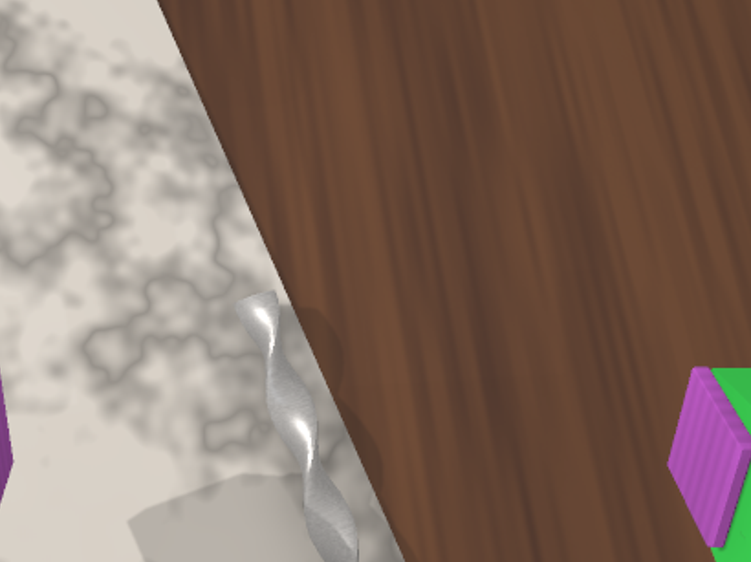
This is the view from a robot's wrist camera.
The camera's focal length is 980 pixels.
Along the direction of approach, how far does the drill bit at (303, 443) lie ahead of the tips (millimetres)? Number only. 14
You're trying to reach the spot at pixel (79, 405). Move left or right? left
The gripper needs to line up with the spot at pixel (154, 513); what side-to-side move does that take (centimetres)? left: 2.6
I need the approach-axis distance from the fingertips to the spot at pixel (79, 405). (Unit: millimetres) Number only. 18
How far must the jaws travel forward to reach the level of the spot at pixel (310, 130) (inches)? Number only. 2.4
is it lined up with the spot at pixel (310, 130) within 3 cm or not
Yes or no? Yes
